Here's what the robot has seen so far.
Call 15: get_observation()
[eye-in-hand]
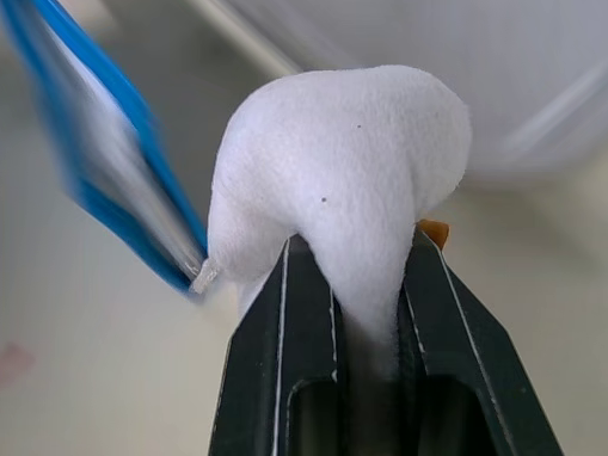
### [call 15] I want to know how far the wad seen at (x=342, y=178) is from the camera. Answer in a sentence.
The wad seen at (x=342, y=178) lies at roughly 69 mm from the camera.

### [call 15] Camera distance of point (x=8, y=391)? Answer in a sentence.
Looking through the camera, point (x=8, y=391) is about 187 mm away.

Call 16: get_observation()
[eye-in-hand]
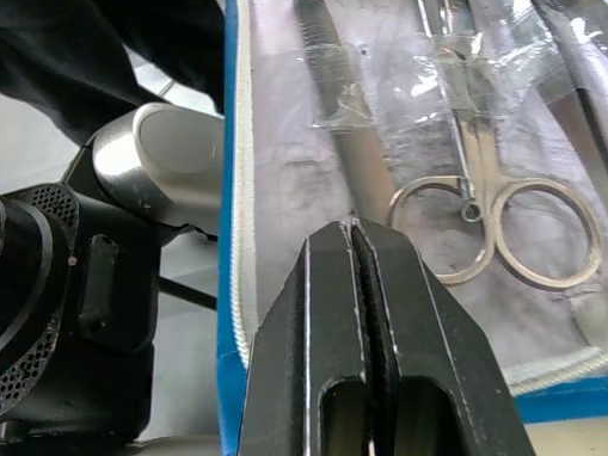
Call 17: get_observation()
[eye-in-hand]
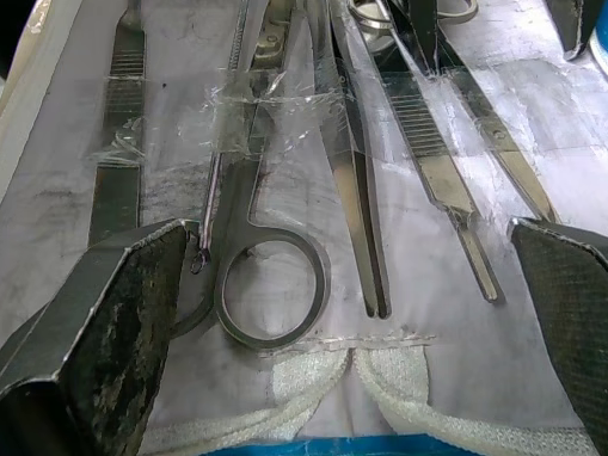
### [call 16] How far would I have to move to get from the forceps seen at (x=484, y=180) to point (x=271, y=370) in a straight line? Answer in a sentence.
Point (x=271, y=370) lies at a distance from the forceps seen at (x=484, y=180) of about 73 mm.

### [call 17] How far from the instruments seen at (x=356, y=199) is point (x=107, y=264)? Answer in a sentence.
The real-world distance between point (x=107, y=264) and the instruments seen at (x=356, y=199) is approximately 54 mm.

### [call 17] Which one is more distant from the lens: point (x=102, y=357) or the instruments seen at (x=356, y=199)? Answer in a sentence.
Of point (x=102, y=357) and the instruments seen at (x=356, y=199), the one farther from the camera is the instruments seen at (x=356, y=199).

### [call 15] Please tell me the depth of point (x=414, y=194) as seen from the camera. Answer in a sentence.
The camera is separated from point (x=414, y=194) by 74 mm.

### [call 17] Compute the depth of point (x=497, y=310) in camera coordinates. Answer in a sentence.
Looking through the camera, point (x=497, y=310) is about 88 mm away.

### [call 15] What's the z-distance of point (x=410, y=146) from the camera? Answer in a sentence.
Point (x=410, y=146) is at a depth of 74 mm.

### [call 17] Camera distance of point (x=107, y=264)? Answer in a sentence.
The distance from the camera to point (x=107, y=264) is 70 mm.

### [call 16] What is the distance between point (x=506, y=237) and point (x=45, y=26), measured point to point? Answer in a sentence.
The straight-line distance between point (x=506, y=237) and point (x=45, y=26) is 652 mm.

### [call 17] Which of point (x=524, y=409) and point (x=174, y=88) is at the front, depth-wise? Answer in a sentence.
Of point (x=524, y=409) and point (x=174, y=88), the camera is closer to point (x=524, y=409).

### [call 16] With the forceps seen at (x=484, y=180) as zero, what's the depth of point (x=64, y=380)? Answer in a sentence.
Depth-wise, point (x=64, y=380) exceeds the forceps seen at (x=484, y=180) by 118 mm.

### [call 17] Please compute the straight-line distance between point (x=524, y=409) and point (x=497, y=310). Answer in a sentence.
distance from point (x=524, y=409) to point (x=497, y=310) is roughly 17 mm

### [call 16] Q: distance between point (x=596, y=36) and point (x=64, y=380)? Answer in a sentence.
A string stretched from point (x=596, y=36) to point (x=64, y=380) would measure 253 mm.

